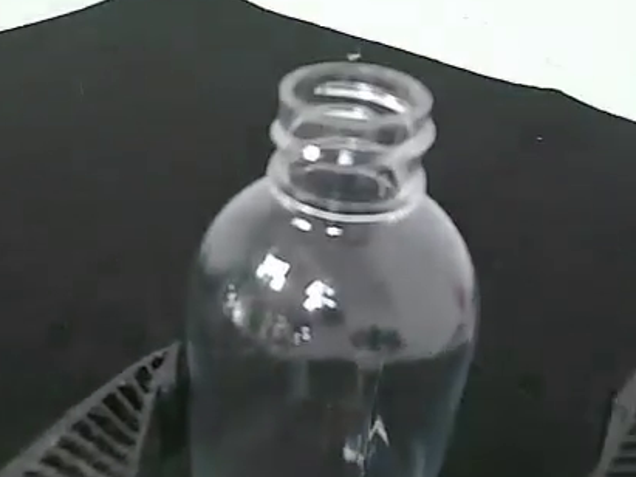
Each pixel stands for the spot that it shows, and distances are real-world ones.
### Estimate the distance that separates the spot at pixel (143, 6) and the spot at pixel (239, 54).
9.1cm

### If I drew a straight line from the spot at pixel (463, 104) to the spot at pixel (478, 96), how long would it be?
1.2cm

### So which is further, the spot at pixel (143, 6) or the spot at pixel (463, 104)?
the spot at pixel (143, 6)

### What depth does the camera see the spot at pixel (434, 54) at?
44.5cm

